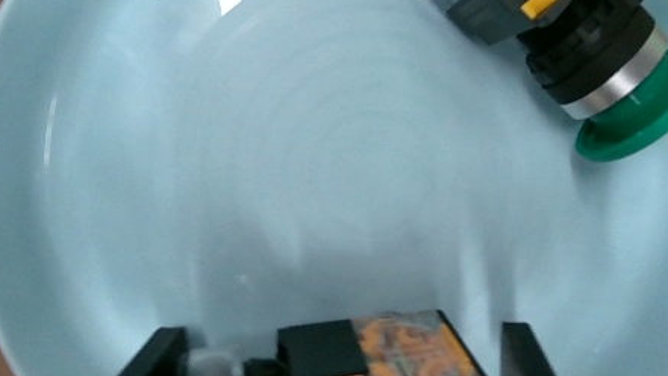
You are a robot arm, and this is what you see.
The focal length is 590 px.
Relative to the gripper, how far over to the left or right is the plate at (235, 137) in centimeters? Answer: From here, 2.8 centimetres left.
